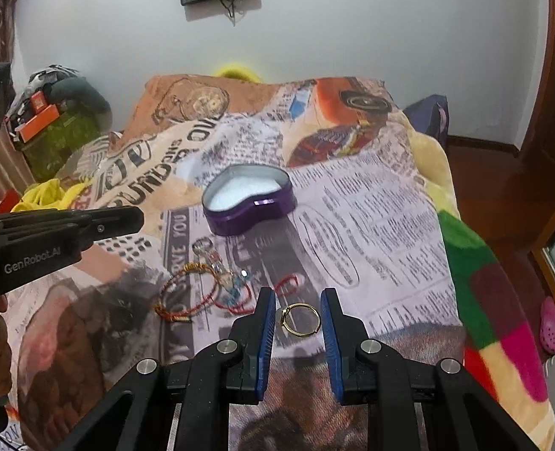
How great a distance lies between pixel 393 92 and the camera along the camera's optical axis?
4.190ft

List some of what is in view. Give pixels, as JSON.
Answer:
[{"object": "gold ring", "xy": [300, 320]}, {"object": "green box", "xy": [60, 138]}, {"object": "orange thread bracelet", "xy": [191, 291]}]

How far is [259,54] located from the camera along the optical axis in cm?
119.6

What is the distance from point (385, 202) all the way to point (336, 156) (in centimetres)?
14.1

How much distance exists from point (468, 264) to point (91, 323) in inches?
13.57

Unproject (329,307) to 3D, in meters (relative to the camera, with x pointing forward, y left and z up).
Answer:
(0.101, -0.021, -0.033)

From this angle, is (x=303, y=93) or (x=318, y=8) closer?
(x=303, y=93)

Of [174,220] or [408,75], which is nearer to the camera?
[174,220]

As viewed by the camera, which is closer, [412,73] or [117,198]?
[117,198]

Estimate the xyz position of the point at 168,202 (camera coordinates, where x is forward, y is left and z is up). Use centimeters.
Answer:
(32.4, 14.3, 3.0)

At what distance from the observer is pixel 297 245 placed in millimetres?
244

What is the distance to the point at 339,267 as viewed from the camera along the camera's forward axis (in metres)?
0.214

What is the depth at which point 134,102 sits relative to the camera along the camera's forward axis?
137.4 cm

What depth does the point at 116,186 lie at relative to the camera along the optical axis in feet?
1.169

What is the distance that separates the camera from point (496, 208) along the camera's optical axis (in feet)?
3.433

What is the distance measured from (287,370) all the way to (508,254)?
1.236 metres

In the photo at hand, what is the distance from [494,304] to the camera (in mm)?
167

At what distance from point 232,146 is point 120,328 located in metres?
0.305
